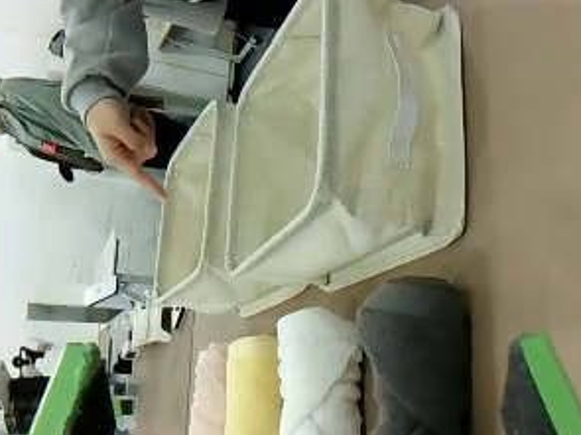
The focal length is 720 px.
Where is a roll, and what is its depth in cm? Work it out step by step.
Pixel: (322, 359)
Edges: (281, 422), (361, 423)
Span in pixels = sqrt((361 - 281)^2 + (423 - 422)^2) = 80 px
Actual span: about 7.5 cm
Depth = focal length * actual span / span in pixels = 720 * 7.5 / 80 = 67.5 cm
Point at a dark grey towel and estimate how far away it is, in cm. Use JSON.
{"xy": [412, 323], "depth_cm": 50.7}
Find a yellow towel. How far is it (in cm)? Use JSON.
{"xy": [251, 434], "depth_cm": 78.4}
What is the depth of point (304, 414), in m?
0.622
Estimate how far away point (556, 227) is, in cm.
46.5
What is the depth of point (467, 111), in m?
0.594
